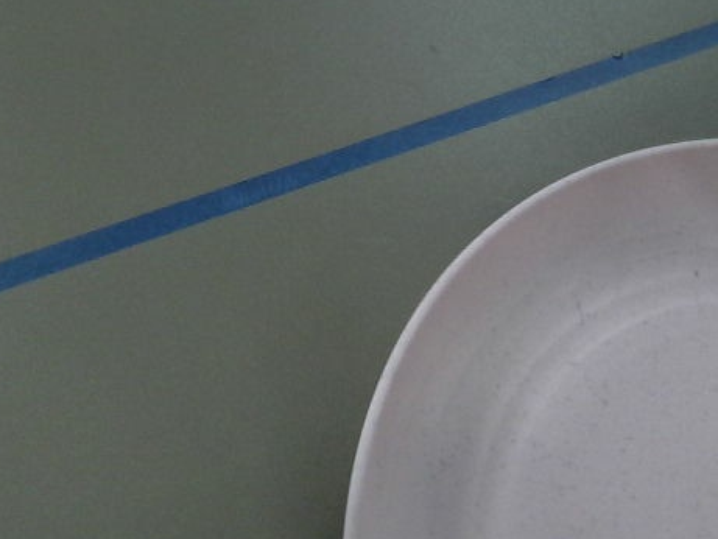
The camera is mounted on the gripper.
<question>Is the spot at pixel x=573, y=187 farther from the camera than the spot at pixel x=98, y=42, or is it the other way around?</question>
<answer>spot at pixel x=98, y=42</answer>
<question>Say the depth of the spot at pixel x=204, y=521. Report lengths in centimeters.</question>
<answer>19.6</answer>
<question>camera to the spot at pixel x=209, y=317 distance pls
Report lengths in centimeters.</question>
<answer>22.2</answer>
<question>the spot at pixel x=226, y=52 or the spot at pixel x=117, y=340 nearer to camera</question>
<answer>spot at pixel x=117, y=340</answer>
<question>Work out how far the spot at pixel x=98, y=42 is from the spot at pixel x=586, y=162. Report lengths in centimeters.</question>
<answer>18.2</answer>
